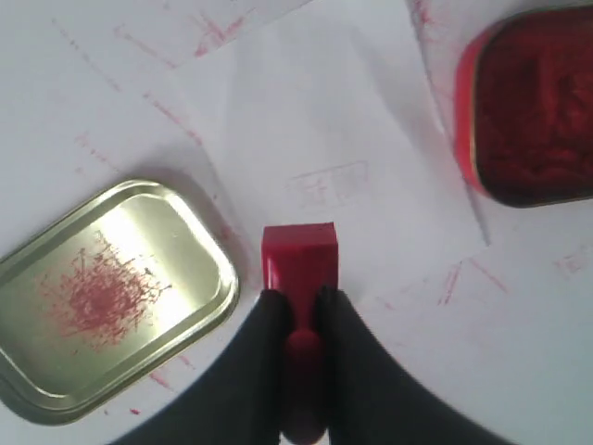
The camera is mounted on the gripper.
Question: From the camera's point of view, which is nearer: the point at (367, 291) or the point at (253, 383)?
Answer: The point at (253, 383)

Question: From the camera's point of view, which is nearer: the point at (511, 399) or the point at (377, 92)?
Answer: The point at (377, 92)

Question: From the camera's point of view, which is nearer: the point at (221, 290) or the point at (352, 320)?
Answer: The point at (352, 320)

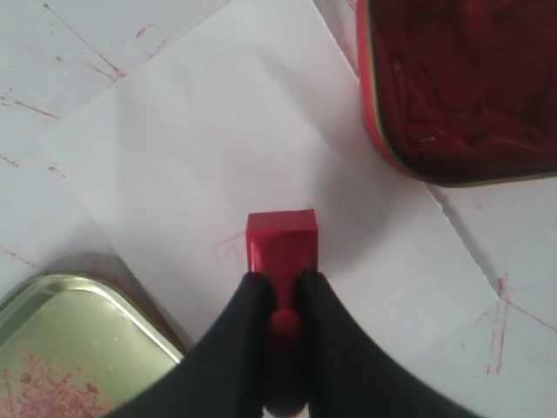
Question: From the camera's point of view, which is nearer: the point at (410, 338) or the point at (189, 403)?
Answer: The point at (189, 403)

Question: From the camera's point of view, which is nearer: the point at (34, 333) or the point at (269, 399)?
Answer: The point at (269, 399)

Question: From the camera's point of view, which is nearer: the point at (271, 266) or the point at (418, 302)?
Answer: The point at (271, 266)

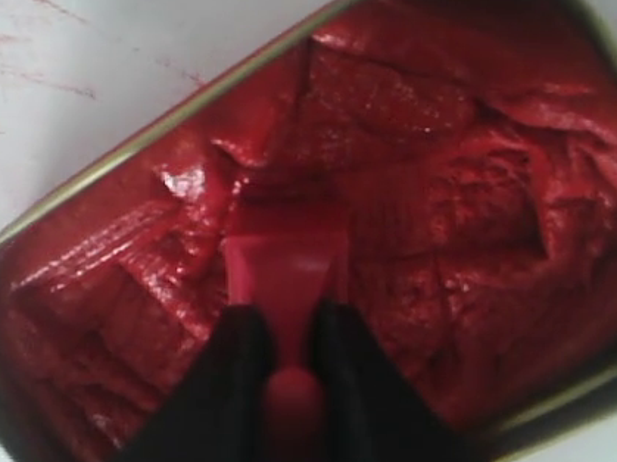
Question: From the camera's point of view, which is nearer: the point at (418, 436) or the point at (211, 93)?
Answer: The point at (418, 436)

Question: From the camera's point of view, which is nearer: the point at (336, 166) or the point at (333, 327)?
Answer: The point at (333, 327)

